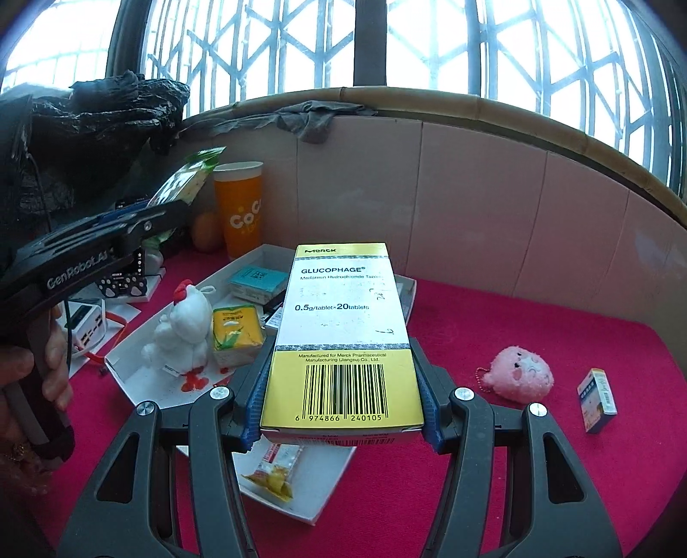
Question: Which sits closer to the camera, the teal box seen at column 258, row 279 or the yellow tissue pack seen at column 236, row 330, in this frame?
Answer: I'd say the yellow tissue pack.

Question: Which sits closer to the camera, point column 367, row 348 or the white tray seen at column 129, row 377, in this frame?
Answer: I'd say point column 367, row 348.

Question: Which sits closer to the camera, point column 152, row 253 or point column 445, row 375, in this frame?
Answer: I'd say point column 445, row 375.

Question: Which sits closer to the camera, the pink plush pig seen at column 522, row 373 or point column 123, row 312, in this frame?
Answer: I'd say the pink plush pig seen at column 522, row 373.

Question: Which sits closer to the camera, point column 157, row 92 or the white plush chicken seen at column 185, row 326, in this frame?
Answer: I'd say the white plush chicken seen at column 185, row 326.

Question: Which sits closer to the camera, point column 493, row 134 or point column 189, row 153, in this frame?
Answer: I'd say point column 493, row 134.

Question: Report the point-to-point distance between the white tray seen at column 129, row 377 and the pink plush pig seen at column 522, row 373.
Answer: Around 41.1 cm.

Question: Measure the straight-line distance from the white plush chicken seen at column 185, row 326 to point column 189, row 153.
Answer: Around 45.1 cm, point to point.

